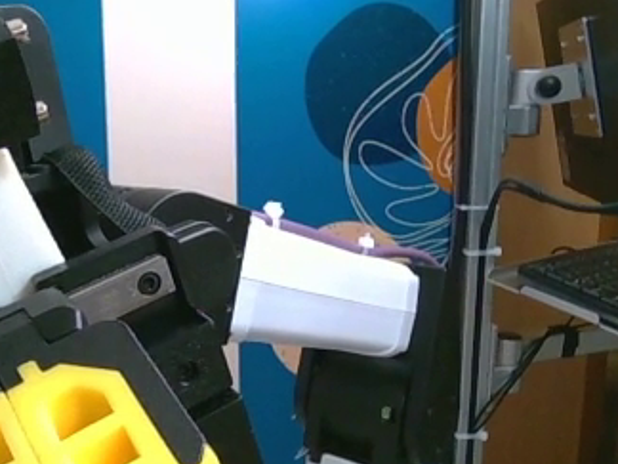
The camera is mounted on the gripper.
Query: Pixel (340, 289) and pixel (426, 409): which one is nearer to the camera?
Result: Going with pixel (340, 289).
Query: Pixel (500, 136) and pixel (157, 308): which one is nearer to the camera?
Result: Going with pixel (157, 308).
Query: For this image, determine the depth of pixel (483, 295). A rough figure will do.
Result: The depth is 0.80m.
Query: What is the depth value of pixel (426, 100)? A rough figure will do.
Result: Roughly 0.78m.
Query: Next, the distance between pixel (483, 295) and pixel (500, 136). A rough figure will do.
Result: The distance is about 0.16m.
Query: From the camera's point of view, is pixel (489, 159) more than 1.2m away? Yes or no?
Result: No
